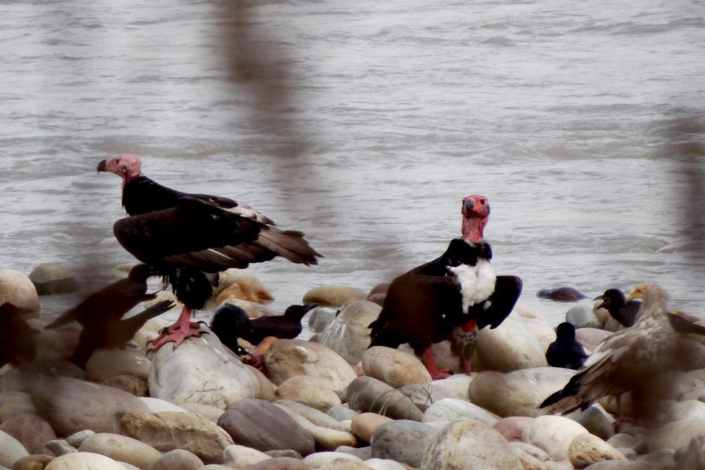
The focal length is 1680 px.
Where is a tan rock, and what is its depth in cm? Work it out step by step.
Position in the image: (178, 433)
Endpoints: (120, 420), (230, 443)
Span in pixels = √((230 − 120)² + (443 − 420)²) = 112 px
True span ≈ 31.6 cm
Depth = focal length × true span / span in pixels = 1680 × 31.6 / 112 = 474.0 cm
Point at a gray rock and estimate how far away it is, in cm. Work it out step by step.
Position in the image: (79, 405)
Endpoints: (31, 394), (145, 410)
Span in pixels = √((145 − 31)² + (410 − 394)²) = 115 px
True span ≈ 32.1 cm
Depth = focal length × true span / span in pixels = 1680 × 32.1 / 115 = 468.9 cm
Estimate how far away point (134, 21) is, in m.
2.50
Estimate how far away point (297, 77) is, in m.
2.51
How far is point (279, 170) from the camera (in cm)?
253.3
